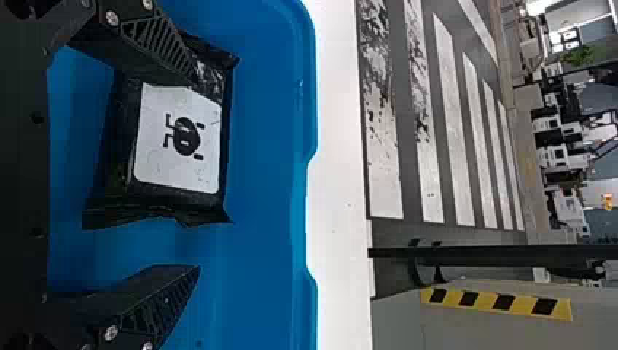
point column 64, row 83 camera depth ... 18 cm
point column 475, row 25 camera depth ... 483 cm
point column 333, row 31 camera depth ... 42 cm
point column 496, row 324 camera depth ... 175 cm
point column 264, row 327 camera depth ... 20 cm
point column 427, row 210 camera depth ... 239 cm
